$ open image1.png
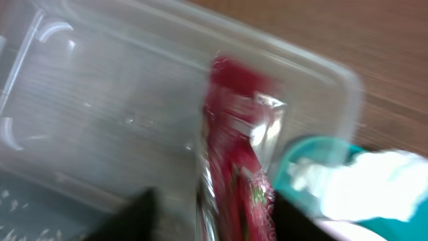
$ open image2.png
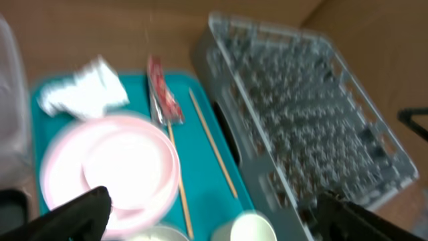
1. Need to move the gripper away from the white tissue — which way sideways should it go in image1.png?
left
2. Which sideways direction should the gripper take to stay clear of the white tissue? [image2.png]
right
